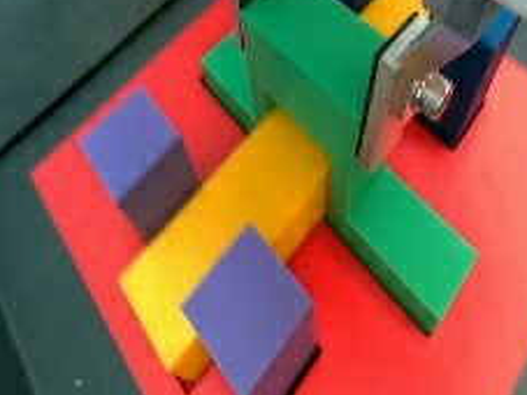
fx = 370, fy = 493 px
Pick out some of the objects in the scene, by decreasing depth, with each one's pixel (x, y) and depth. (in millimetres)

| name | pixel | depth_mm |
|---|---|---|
| yellow rectangular block | [277, 180] | 158 |
| dark blue block | [472, 73] | 158 |
| purple block | [140, 159] | 136 |

